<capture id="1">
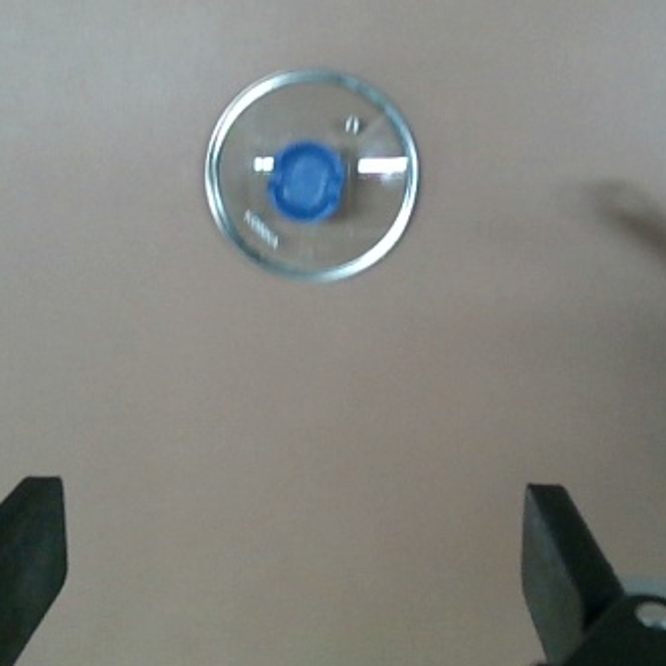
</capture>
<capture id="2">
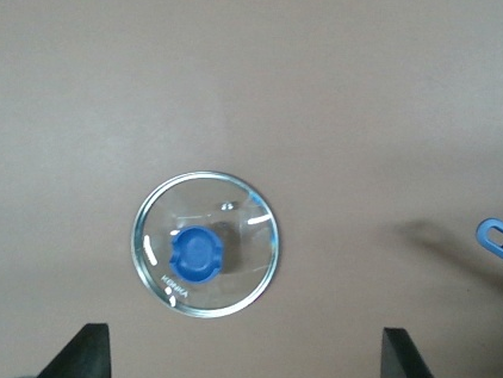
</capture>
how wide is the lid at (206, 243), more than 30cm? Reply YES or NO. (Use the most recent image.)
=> NO
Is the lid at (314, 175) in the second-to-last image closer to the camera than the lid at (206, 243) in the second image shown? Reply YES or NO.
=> NO
